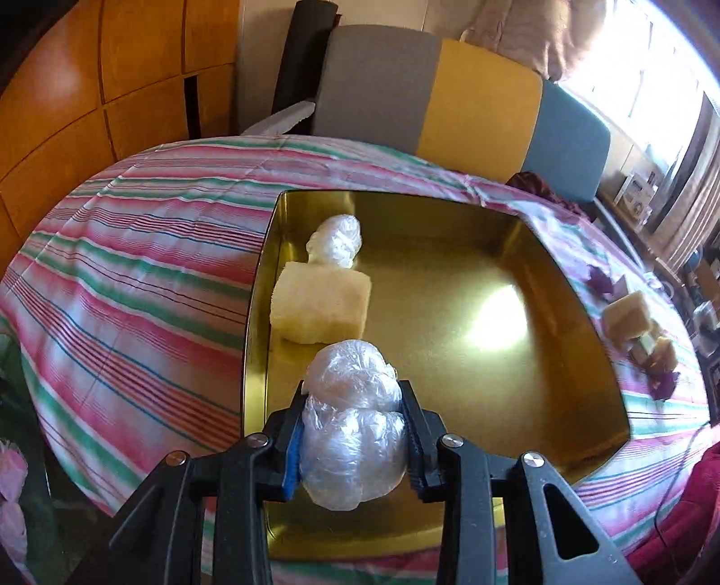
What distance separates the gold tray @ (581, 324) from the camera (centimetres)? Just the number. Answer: 19.0
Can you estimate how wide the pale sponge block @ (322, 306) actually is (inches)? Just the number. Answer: 2.4
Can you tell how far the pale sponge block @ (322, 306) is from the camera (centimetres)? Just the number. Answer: 17.6
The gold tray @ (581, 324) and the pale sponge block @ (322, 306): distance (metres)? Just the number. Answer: 0.229
